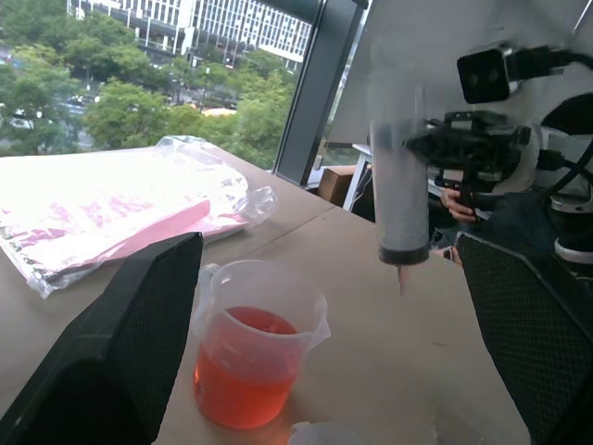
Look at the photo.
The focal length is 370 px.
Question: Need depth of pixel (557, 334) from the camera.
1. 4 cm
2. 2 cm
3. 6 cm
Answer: 3.

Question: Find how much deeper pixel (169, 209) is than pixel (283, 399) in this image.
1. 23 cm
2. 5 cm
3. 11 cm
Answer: 1.

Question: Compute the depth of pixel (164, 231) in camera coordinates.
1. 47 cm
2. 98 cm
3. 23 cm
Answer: 1.

